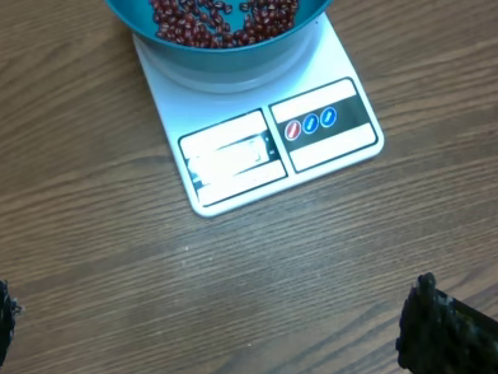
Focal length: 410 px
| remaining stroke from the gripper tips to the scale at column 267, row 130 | 0.21 meters |
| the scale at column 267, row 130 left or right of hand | right |
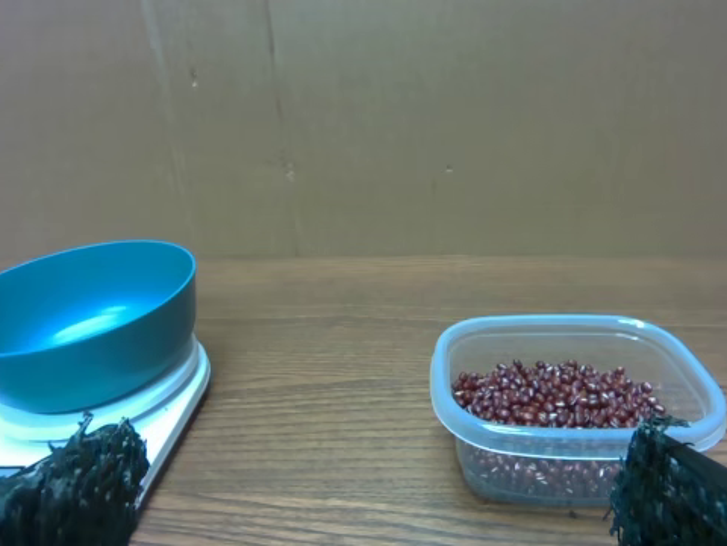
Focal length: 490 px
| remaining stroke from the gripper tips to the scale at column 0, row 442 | 0.18 meters |
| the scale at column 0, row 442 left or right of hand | left |
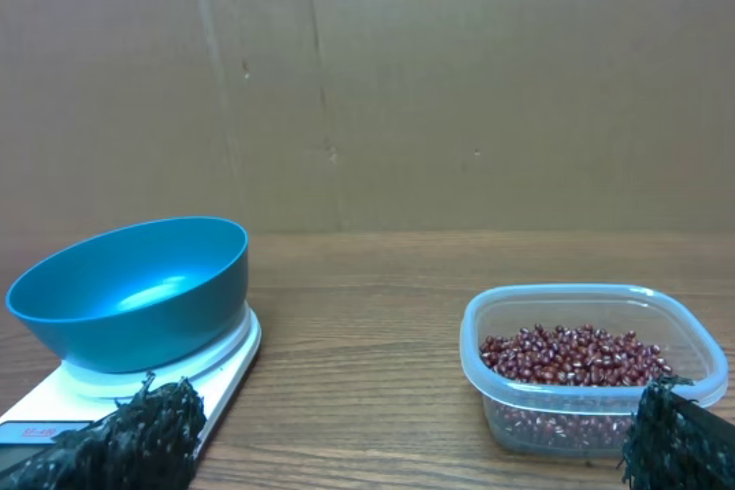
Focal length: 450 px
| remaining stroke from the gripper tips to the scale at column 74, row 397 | 0.18 meters |
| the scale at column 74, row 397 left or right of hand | left |
